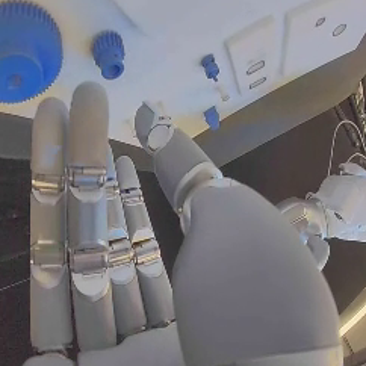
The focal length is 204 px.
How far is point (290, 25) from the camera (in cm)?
15.5
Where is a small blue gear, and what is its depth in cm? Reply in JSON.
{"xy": [109, 52], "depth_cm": 11.5}
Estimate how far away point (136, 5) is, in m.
0.097
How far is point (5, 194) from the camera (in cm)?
57.7
